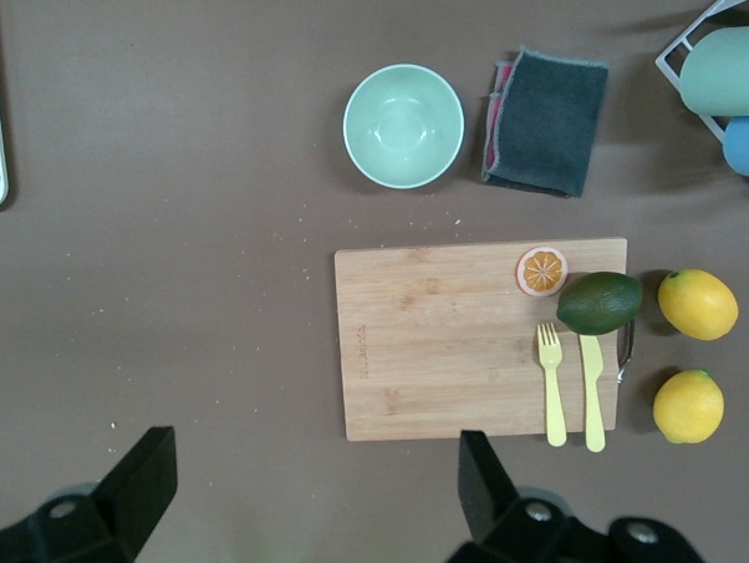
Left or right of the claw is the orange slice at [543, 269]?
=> Right, no doubt.
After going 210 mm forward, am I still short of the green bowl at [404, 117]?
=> Yes
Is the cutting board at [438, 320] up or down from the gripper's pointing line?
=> Move down.
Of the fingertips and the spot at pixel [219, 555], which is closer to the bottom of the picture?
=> The spot at pixel [219, 555] is nearer the bottom of the picture than the fingertips.
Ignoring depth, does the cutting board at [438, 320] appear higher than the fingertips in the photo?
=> Yes.
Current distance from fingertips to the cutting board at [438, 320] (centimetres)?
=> My estimate: 40.9 cm.
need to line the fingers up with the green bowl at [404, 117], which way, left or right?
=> Right, as far as I can tell.
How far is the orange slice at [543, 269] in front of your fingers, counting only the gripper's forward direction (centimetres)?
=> Still 37.6 cm.
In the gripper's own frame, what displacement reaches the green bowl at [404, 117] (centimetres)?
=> Move the gripper 6.9 cm to the right, 17.6 cm up and 37.2 cm forward.
